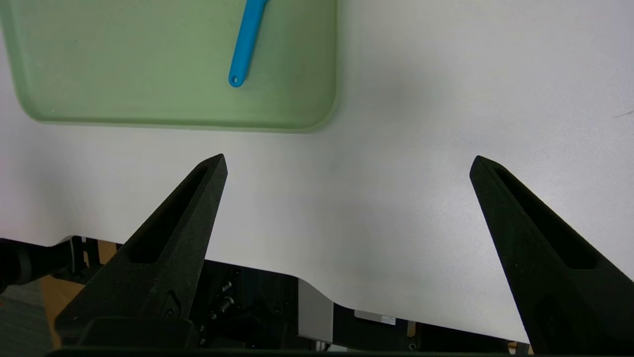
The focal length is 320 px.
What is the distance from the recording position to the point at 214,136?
312mm

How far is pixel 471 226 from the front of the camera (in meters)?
0.26

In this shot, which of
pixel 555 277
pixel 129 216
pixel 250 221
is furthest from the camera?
pixel 129 216

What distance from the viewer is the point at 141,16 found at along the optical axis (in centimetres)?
30.6

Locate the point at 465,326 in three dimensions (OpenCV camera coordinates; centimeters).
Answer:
(12.6, 12.6, 27.7)

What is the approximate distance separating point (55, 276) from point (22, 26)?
1.419 ft

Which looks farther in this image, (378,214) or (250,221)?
(250,221)

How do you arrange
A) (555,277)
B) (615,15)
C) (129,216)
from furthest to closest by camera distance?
(129,216), (615,15), (555,277)

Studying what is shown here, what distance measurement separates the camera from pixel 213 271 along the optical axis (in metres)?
0.45

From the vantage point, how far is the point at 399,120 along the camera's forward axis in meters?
0.26

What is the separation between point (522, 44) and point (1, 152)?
0.59m

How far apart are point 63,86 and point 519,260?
0.45 metres

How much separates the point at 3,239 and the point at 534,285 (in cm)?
67.3

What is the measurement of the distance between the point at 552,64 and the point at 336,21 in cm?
15.8

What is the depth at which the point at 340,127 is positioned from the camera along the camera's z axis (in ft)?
0.89

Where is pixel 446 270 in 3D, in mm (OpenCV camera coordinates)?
(107, 77, 271)

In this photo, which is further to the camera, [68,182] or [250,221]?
[68,182]

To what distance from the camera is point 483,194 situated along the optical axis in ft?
0.35

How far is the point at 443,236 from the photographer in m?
0.27

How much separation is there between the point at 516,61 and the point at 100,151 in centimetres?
41.4

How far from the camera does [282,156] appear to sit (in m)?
0.29

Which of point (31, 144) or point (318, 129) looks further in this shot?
point (31, 144)

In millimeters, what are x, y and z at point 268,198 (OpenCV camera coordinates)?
(-49, 17, 308)
